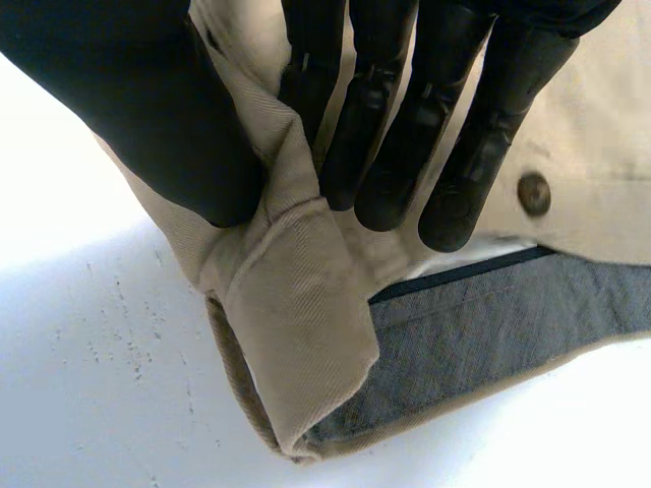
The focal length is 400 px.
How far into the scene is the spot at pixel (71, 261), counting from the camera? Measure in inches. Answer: 5.4 in
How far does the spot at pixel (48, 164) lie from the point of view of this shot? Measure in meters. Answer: 0.142 m
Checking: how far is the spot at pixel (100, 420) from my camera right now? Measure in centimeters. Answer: 13.0 cm
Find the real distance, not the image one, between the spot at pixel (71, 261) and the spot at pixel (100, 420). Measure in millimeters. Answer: 54 mm
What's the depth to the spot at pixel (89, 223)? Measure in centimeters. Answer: 13.8 cm
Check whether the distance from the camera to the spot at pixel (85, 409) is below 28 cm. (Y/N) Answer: Y
